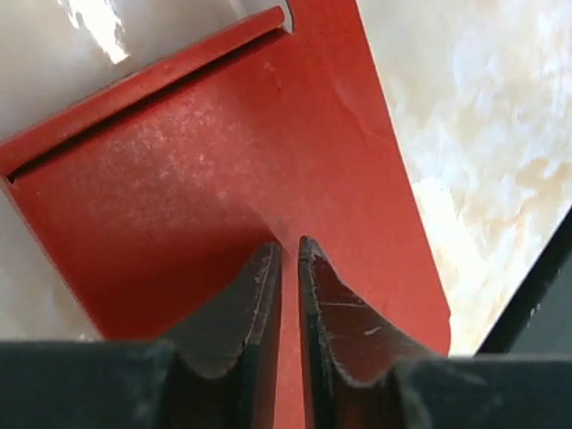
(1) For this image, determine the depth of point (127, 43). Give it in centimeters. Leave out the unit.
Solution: 14.3
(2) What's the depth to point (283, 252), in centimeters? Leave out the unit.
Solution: 15.6
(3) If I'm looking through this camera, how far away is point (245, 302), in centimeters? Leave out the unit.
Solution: 9.9
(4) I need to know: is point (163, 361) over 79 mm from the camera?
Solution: no
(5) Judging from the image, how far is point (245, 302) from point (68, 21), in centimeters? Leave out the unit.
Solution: 8.7
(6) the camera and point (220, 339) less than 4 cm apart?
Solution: no
